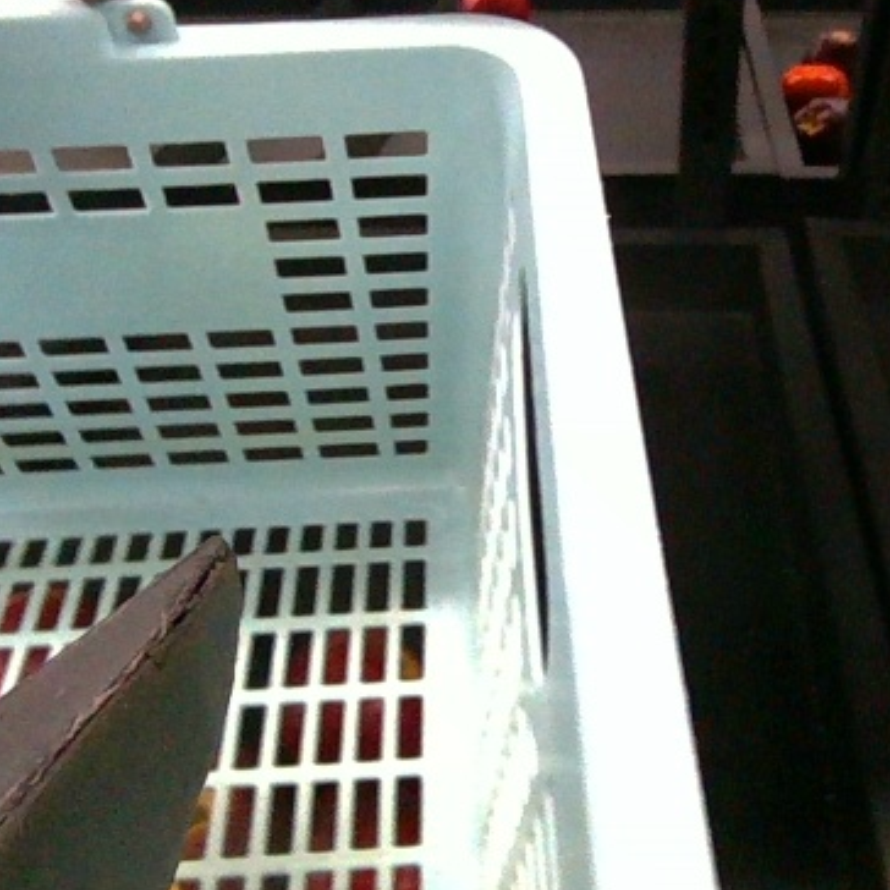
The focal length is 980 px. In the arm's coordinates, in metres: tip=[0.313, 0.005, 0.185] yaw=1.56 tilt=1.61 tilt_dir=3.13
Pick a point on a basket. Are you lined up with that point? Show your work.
Basket: pixel (135, 284)
Where the gripper would land, going straight down: (633, 846)
Error right in the image: about -0.143 m
Error up in the image: about 0.203 m
Image right, in the arm's axes = (cos(yaw), sin(yaw)) = (cos(1.56), sin(1.56)) = (0.011, 1.000)
Image up, in the arm's axes = (-sin(yaw), cos(yaw)) = (-1.000, 0.011)
Move = error right * image right + error up * image up = -0.143 * (0.011, 1.000) + 0.203 * (-1.000, 0.011) = (-0.205, -0.141) m
Goal = tip + move = (0.313, 0.005) + (-0.205, -0.141) = (0.108, -0.136) m
Length of the move = sqrt((-0.205)^2 + (-0.141)^2) = 0.249 m
Lined up (within 0.02 m)? 0.249 >= 0.02, so no
